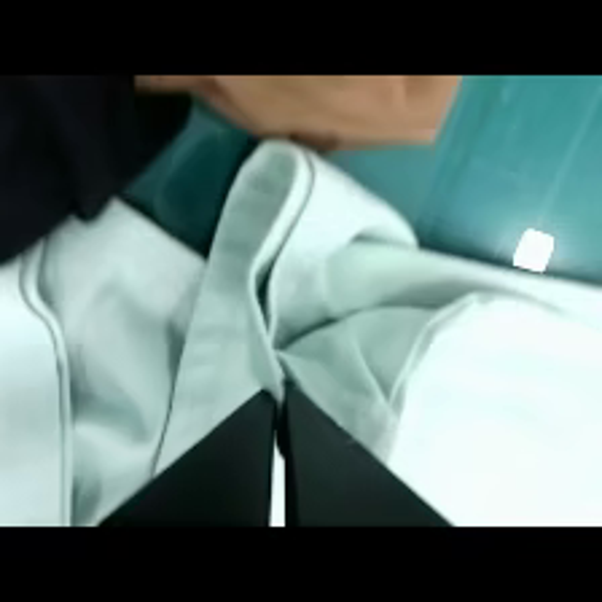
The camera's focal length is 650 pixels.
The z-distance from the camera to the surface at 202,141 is 20.2 centimeters.
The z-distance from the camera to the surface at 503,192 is 24.4 centimeters.
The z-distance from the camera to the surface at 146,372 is 20.5 centimeters.
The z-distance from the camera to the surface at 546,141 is 24.6 centimeters.
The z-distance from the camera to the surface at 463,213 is 24.0 centimeters.
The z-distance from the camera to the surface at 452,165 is 23.4 centimeters.
